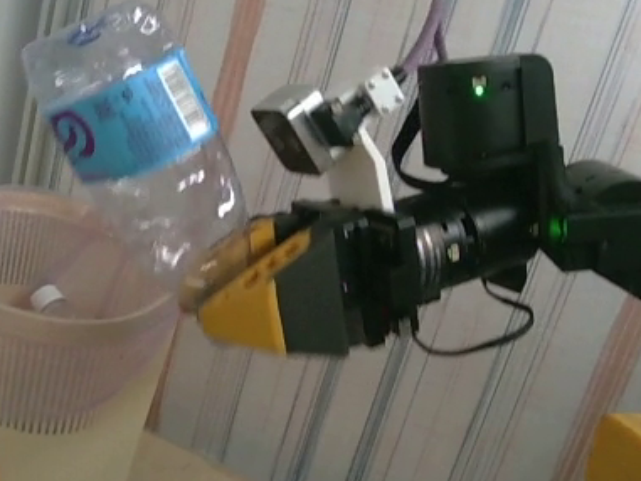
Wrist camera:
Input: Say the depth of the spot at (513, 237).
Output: Maybe 14.5 inches.
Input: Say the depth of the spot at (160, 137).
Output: Maybe 11.1 inches.
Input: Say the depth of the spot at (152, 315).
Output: Maybe 20.4 inches.
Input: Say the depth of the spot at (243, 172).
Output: Maybe 32.4 inches.
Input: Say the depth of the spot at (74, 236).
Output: Maybe 27.0 inches.
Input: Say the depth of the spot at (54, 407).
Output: Maybe 19.3 inches.
